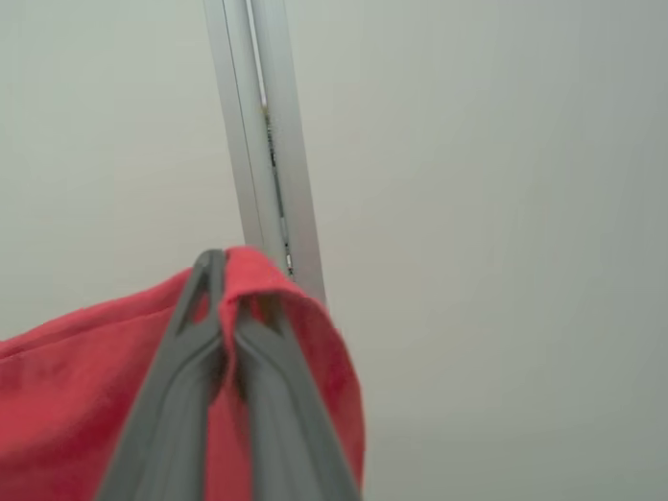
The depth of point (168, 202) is 46 cm.
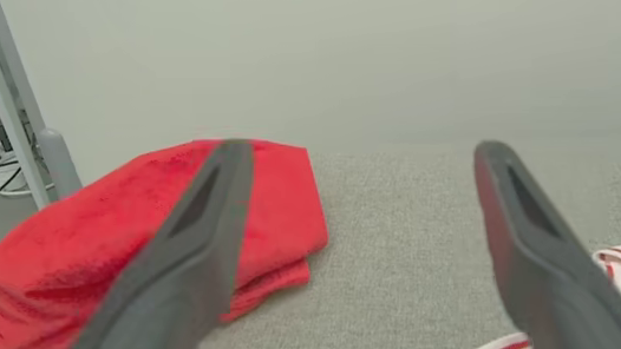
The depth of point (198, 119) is 90 cm.
